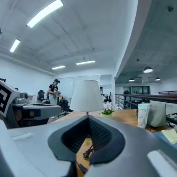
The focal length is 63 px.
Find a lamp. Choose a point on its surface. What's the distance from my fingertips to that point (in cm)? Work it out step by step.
Where the fingertips would meet: pixel (84, 114), depth ≈ 10.7 cm
Lamp: pixel (86, 95), depth ≈ 31.2 cm
Ahead = object depth - fingertip depth = 31.2 - 10.7 = 20.5 cm
Right of the fingertips ≈ -0.5 cm
Down from the fingertips ≈ 0.2 cm
Straight-line distance = √(ahead² + right² + down²) = √(20.5² + (-0.5)² + 0.2²) = 20.5 cm
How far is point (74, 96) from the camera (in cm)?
33.4
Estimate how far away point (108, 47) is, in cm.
320.0
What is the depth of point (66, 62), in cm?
483.9
